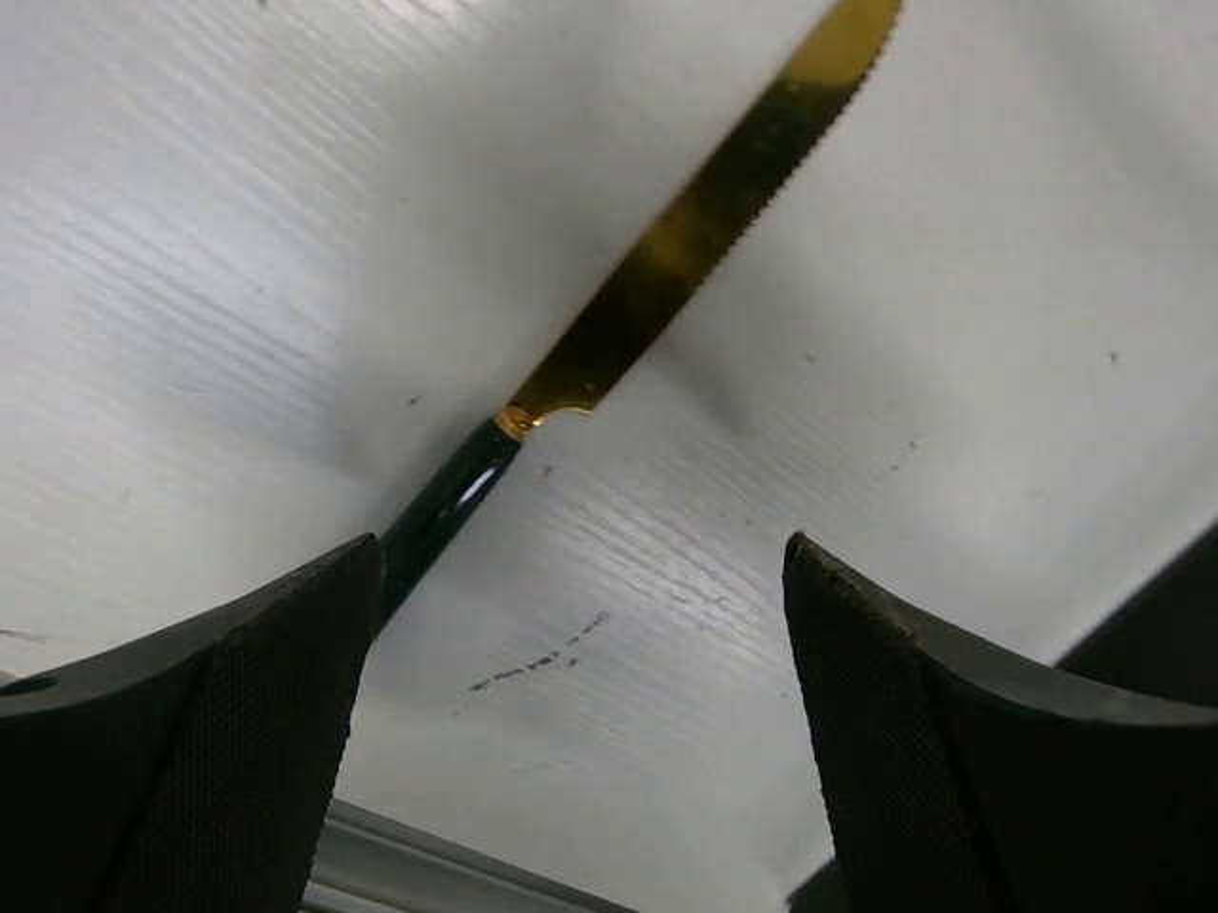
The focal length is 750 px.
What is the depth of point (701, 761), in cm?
21.2
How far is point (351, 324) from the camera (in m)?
0.146
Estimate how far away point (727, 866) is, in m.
0.235
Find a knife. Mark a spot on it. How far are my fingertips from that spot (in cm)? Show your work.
Where the fingertips would meet: pixel (578, 547), depth ~ 14.9 cm
Knife: pixel (691, 236), depth ~ 14.6 cm
Forward = object depth - fingertip depth = 14.6 - 14.9 = -0.3 cm
Right of the fingertips ~ 2.2 cm
Down from the fingertips ~ -6.1 cm
Total distance = sqrt(forward**2 + right**2 + down**2) = sqrt((-0.3)**2 + 2.2**2 + (-6.1)**2) = 6.5 cm
